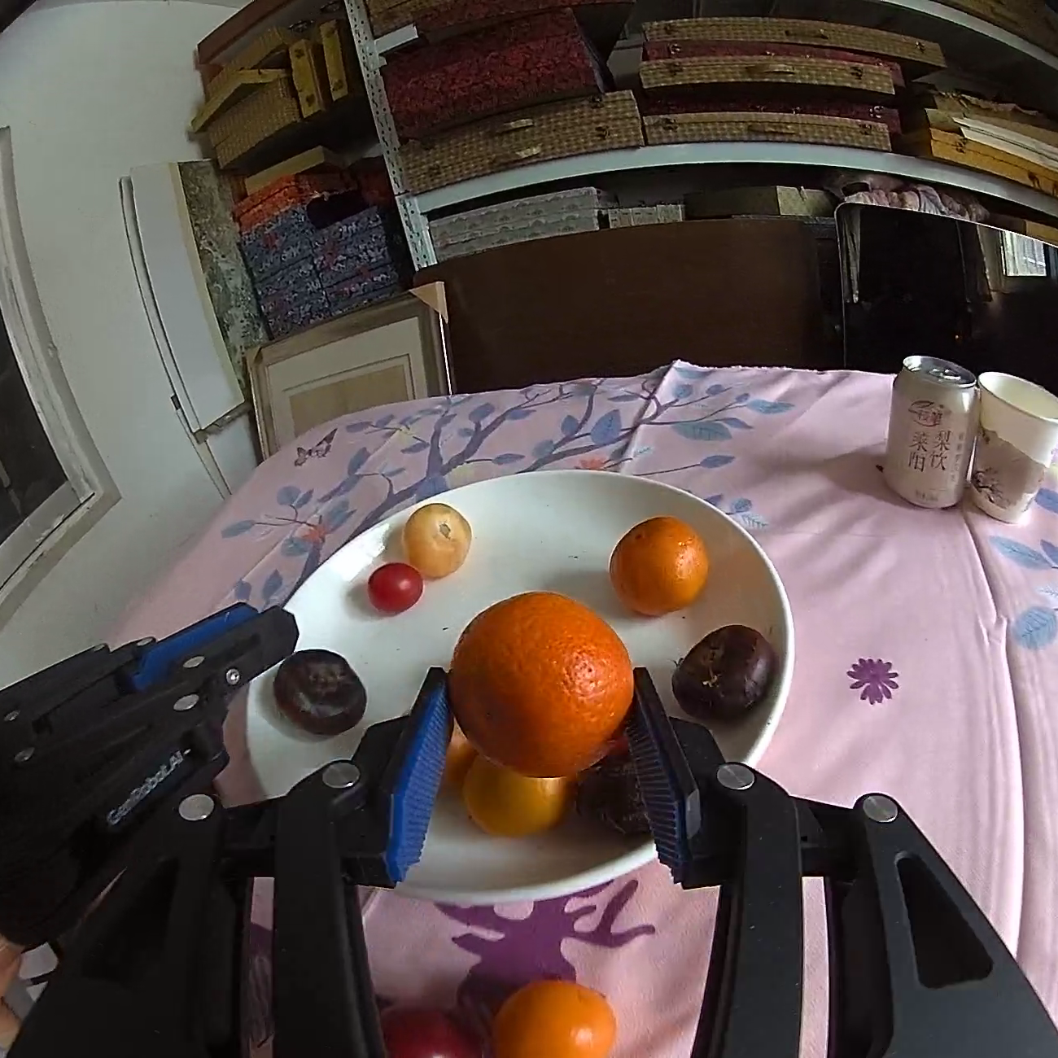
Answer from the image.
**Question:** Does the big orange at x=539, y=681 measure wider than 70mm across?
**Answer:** No.

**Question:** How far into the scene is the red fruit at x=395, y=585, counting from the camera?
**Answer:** About 0.269m.

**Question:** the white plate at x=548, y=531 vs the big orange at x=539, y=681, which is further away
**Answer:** The white plate.

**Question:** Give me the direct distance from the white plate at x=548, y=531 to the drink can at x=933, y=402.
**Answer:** About 0.257m.

